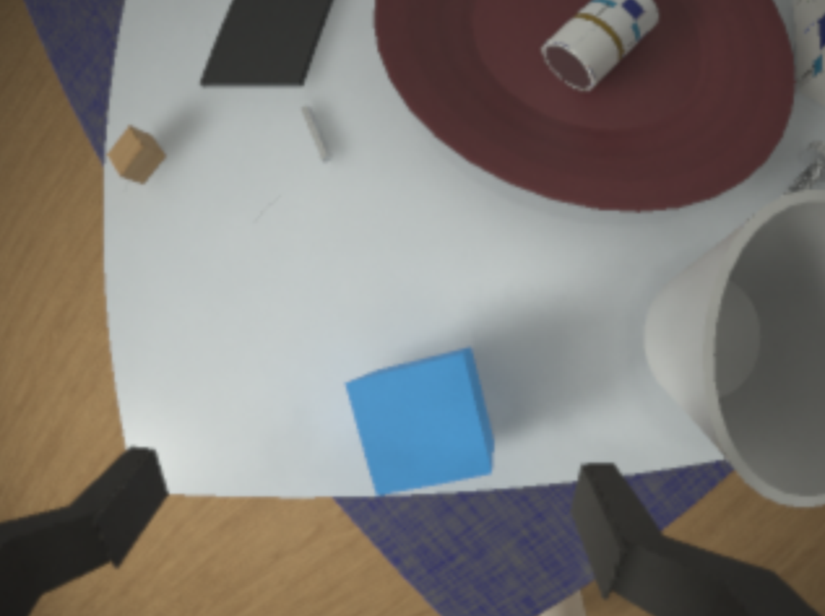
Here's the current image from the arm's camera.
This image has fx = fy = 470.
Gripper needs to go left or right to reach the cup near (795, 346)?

right

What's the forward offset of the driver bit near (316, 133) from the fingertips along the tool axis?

12.6 centimeters

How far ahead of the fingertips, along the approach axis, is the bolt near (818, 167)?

8.2 centimeters

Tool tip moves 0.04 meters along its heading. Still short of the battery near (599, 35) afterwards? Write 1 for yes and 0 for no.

1

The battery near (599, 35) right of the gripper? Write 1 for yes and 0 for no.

1

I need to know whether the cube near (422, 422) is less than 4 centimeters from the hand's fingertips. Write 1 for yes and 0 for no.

0

